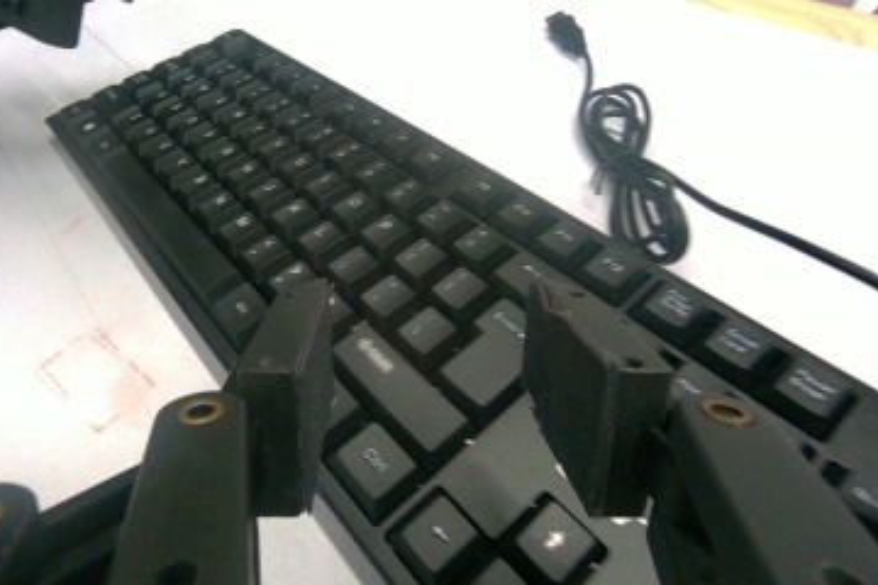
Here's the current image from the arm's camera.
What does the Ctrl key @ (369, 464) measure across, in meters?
0.020 m

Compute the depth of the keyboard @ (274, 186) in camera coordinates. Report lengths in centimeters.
21.7 cm

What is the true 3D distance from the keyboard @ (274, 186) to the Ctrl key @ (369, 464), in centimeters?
12.5 cm

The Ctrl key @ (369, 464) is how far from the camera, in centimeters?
13.9 cm

